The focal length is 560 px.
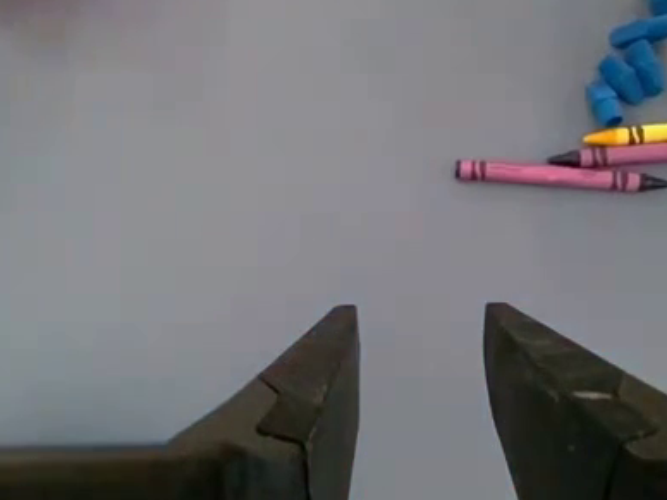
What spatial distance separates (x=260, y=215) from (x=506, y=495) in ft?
0.53

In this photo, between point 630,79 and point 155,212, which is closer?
point 630,79

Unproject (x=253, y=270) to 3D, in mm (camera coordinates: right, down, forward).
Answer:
(-36, 9, 260)

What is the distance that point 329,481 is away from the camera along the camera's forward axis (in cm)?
7.3

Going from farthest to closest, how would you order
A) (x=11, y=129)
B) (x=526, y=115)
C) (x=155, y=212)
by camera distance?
(x=11, y=129), (x=155, y=212), (x=526, y=115)

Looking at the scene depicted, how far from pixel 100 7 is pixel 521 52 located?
21.9 cm

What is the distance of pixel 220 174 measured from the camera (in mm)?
272

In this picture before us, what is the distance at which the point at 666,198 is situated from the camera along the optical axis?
234 mm

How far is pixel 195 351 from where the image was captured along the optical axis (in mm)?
259

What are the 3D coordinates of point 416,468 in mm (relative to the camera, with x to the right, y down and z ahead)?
(35, 91, 233)

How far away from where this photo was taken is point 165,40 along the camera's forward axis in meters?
0.29

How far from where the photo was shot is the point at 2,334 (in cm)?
27.7

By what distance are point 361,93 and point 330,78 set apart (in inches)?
0.69

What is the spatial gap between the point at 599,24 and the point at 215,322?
22.5 centimetres

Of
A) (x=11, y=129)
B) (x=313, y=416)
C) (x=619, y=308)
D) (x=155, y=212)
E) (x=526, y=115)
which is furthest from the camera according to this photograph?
(x=11, y=129)

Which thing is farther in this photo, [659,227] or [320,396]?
[659,227]

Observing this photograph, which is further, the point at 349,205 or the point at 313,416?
the point at 349,205

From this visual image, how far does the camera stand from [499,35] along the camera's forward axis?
26.0cm

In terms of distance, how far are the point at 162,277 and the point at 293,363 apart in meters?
0.20

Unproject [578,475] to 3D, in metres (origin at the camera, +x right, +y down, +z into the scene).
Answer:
(0.030, 0.028, 0.068)

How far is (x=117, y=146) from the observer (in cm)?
28.4

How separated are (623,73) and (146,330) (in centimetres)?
24.4

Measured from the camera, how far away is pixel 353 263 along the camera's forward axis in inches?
9.96
